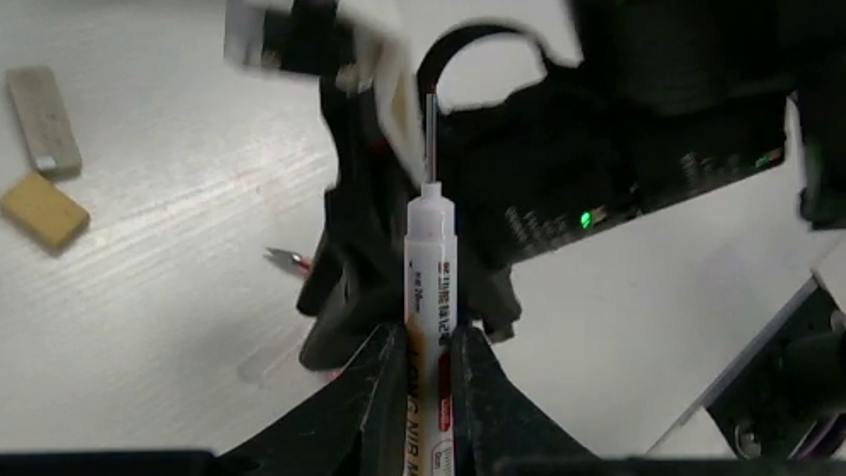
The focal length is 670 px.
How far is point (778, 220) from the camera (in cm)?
60.0
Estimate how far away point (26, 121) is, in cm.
31.4
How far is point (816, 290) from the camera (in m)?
0.591
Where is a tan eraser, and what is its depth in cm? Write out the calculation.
Location: (33, 203)
Endpoints: (12, 187), (75, 236)
Apparent size = √((75 - 12)² + (236 - 187)²) = 80 px
Real size ≈ 3.5 cm
Depth = focal length · real size / apparent size = 670 · 3.5 / 80 = 29.3 cm
